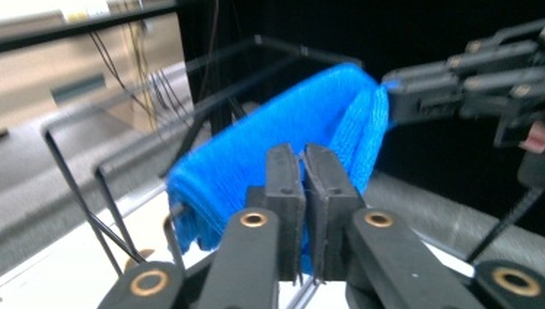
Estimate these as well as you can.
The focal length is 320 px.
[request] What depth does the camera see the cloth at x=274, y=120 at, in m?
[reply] 0.165m
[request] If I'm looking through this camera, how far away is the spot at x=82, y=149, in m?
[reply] 1.543m
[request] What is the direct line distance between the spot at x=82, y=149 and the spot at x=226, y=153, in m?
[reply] 1.676m
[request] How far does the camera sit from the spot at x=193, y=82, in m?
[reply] 1.466m
